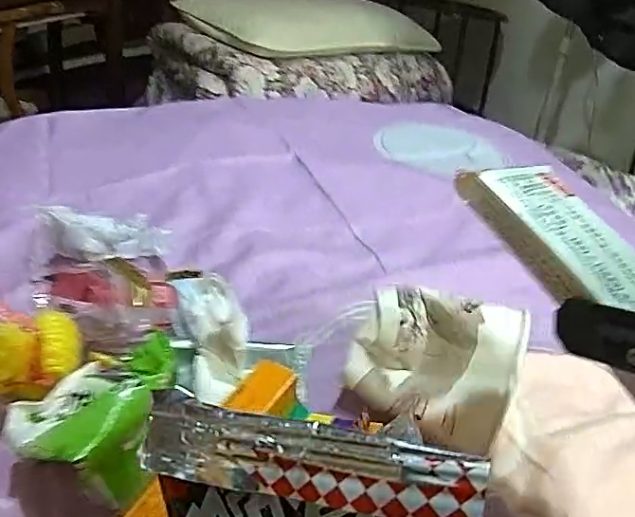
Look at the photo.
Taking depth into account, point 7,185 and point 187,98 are 91 cm apart.
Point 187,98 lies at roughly 137 cm from the camera.
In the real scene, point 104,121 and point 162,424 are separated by 66 cm, point to point.
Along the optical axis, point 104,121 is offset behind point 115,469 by 46 cm.
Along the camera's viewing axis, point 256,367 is 26 cm out.
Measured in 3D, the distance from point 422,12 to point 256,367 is 190 cm.
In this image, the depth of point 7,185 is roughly 51 cm.
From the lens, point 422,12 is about 189 cm away.
